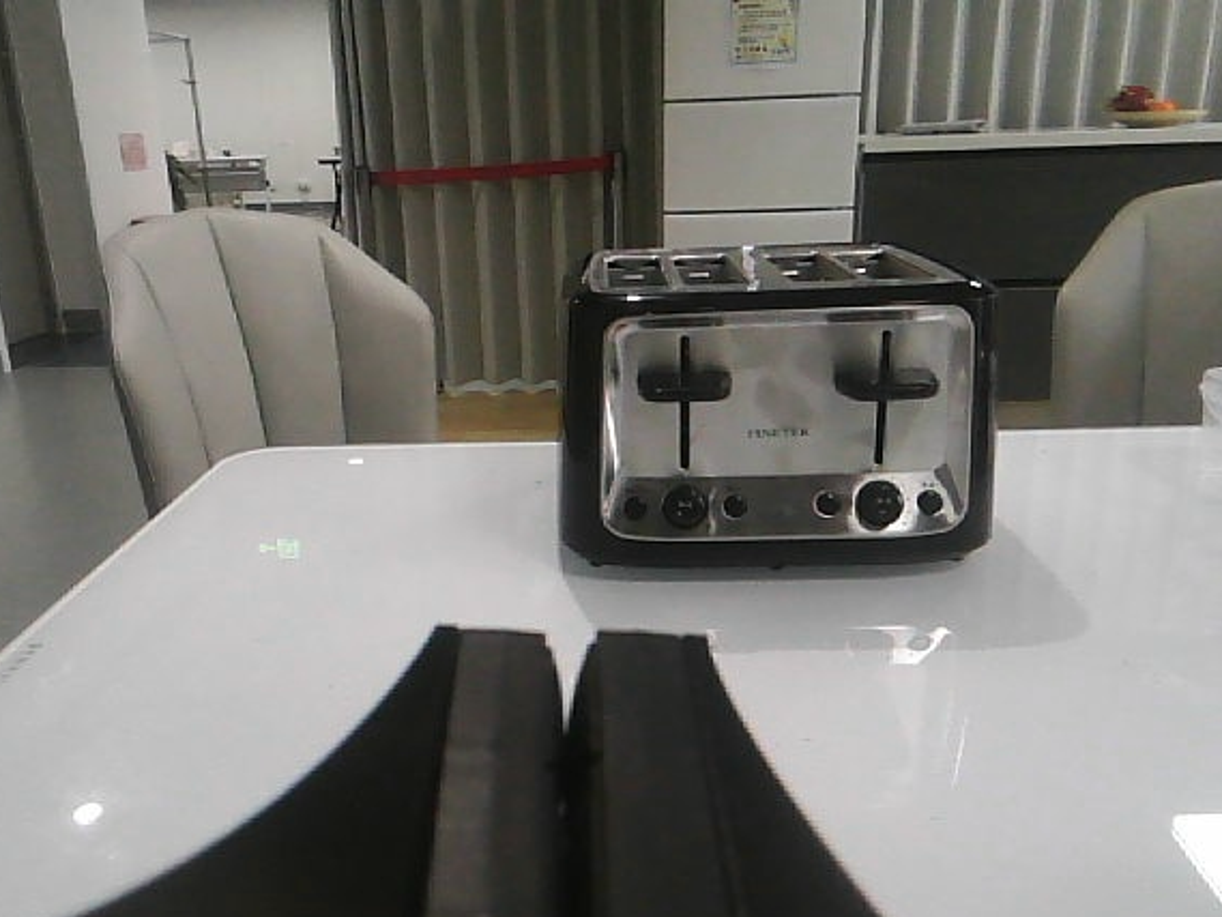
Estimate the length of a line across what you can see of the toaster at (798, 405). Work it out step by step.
Real size ≈ 24.8 cm
Endpoints: (563, 405), (991, 405)
Size in pixels = 991 − 563 = 428 px
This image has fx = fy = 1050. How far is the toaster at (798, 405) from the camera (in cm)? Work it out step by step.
Distance from the camera = focal length × real size / size in pixels = 1050 × 24.8 / 428 = 60.8 cm
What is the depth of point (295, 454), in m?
0.920
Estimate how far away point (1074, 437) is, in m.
0.885
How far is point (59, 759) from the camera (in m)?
0.478
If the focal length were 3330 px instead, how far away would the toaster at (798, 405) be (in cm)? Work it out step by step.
Distance from the camera = focal length × real size / size in pixels = 3330 × 24.8 / 428 = 193.0 cm
